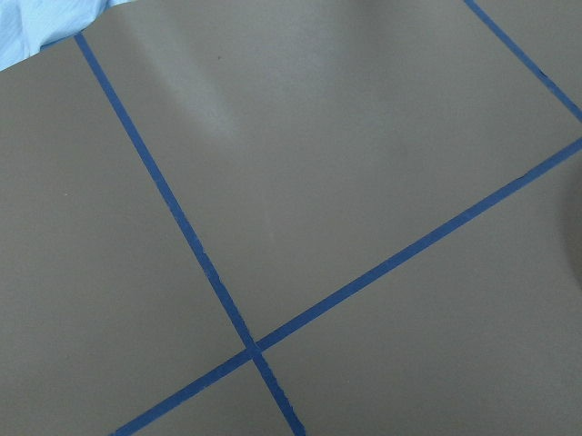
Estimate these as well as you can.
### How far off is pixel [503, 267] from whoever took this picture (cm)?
38.6

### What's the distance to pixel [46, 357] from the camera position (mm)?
371

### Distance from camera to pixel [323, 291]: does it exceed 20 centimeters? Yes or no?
yes

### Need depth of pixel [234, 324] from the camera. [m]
0.376

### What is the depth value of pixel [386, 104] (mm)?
439

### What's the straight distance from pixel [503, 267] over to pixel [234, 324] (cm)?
24.9

